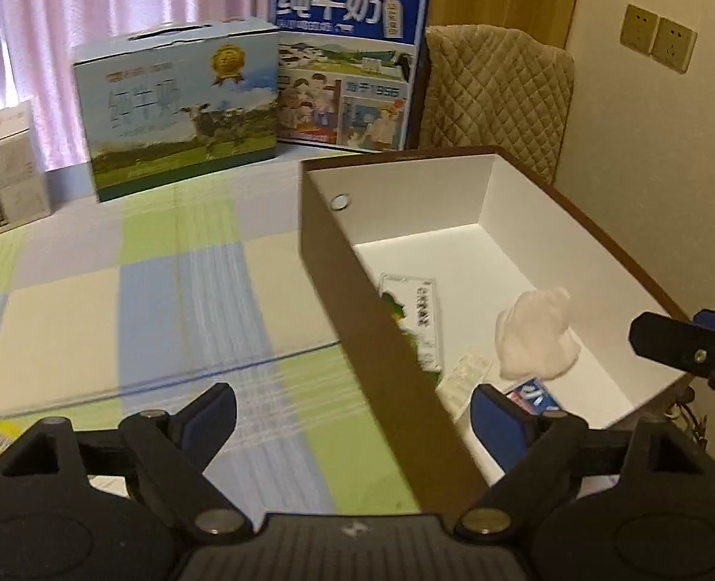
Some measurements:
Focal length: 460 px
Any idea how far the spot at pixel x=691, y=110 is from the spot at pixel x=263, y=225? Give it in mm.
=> 765
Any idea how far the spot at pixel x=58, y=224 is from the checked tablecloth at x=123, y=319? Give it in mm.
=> 213
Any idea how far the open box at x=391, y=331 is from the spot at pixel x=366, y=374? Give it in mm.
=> 84
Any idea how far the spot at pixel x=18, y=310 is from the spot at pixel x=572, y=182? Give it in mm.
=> 1051
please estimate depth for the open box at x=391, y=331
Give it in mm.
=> 287
